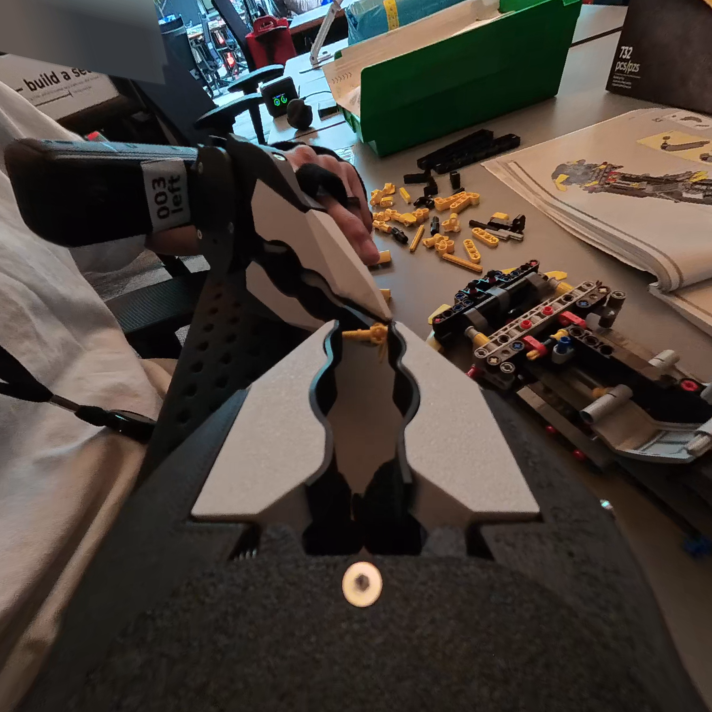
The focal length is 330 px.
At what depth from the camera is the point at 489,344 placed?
0.598 ft

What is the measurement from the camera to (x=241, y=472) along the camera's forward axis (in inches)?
2.83

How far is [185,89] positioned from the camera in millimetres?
1214

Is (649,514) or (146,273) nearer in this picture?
(649,514)

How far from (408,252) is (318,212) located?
6.51 inches

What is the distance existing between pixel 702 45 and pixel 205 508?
552 mm

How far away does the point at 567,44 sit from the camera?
40.6cm

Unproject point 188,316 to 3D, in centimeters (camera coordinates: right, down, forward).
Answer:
(-19.0, -4.4, 38.3)

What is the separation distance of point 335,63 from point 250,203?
20.36 inches

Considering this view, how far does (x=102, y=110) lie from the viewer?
19.53 inches

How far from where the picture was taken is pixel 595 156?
1.067 ft

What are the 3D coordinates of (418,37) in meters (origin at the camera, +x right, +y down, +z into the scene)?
(0.101, -0.506, 0.522)

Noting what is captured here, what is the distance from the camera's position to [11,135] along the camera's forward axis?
0.892 ft

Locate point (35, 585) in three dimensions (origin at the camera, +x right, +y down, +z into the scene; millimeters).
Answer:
(-158, 113, 166)

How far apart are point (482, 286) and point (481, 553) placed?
19.1cm

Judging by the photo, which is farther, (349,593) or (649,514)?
(649,514)

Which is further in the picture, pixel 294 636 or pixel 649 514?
pixel 649 514

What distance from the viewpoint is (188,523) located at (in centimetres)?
6.3

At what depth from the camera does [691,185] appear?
0.249 meters

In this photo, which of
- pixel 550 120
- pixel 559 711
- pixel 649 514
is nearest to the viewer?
pixel 559 711

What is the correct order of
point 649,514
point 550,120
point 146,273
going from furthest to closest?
point 146,273, point 550,120, point 649,514

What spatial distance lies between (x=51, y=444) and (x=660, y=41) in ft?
2.151

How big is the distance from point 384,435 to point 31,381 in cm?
21.7
